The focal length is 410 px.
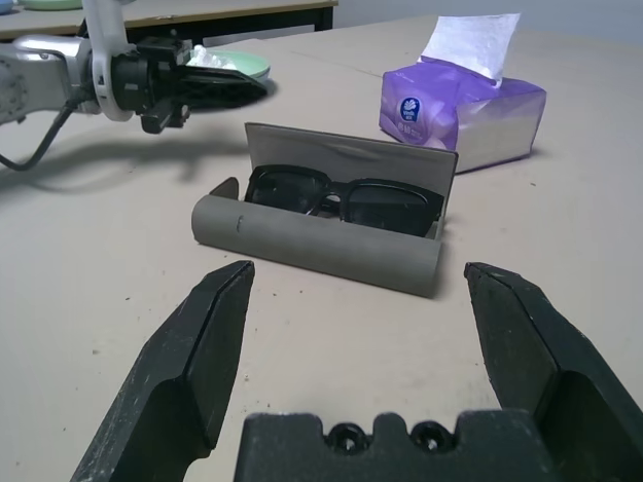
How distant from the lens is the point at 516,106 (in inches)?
13.55

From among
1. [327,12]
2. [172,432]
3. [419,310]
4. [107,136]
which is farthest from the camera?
[327,12]

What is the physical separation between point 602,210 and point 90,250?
36.3 centimetres

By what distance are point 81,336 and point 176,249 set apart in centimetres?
7.6

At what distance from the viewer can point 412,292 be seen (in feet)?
0.741

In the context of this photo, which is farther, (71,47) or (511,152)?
(511,152)

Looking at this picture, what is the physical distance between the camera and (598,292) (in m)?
0.232

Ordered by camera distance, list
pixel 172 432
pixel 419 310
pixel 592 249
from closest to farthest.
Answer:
1. pixel 172 432
2. pixel 419 310
3. pixel 592 249

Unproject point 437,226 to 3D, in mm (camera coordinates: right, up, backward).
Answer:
(68, 9, -238)

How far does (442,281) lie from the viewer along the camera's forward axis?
237 mm

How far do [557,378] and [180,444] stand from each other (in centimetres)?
7.4

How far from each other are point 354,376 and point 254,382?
44 millimetres

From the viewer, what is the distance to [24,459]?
147 mm

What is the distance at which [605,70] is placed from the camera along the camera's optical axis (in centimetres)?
67.5

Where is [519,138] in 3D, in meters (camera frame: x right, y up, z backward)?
(0.177, 0.092, -0.364)

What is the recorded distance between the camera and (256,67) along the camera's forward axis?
54.4 cm

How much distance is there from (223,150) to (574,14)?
4.339 ft

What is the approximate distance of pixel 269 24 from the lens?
1.298 m

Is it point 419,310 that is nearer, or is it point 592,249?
point 419,310

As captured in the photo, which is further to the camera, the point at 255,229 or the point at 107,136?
the point at 107,136

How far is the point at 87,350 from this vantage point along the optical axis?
0.614 ft

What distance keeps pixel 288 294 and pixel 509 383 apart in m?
0.143

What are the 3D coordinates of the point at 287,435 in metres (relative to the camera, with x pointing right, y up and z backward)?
(-0.005, -0.030, -0.062)
